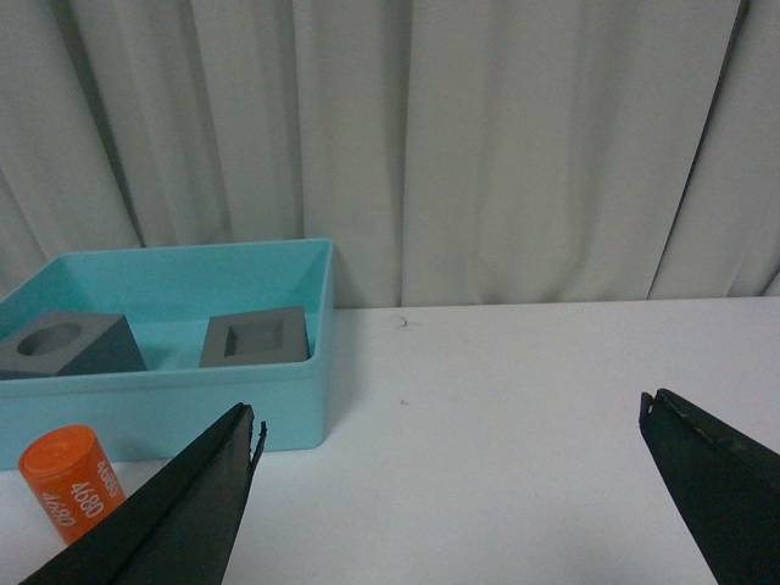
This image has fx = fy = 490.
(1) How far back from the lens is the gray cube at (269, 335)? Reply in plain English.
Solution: The picture puts the gray cube at (269, 335) at a depth of 17.9 inches.
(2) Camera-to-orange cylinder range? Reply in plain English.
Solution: The camera is separated from the orange cylinder by 12.4 inches.
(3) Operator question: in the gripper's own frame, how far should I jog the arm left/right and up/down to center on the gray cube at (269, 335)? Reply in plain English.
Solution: To line the gripper up with the gray cube at (269, 335) in its own frame, it should move 4.8 inches to the left and 7.4 inches down.
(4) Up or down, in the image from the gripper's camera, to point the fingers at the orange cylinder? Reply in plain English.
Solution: In the camera picture, the jaws need to travel toward the orange cylinder by going down.
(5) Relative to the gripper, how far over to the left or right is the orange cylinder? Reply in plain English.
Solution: The lateral shift required before the jaws line up with the orange cylinder is 8.7 inches to the left.
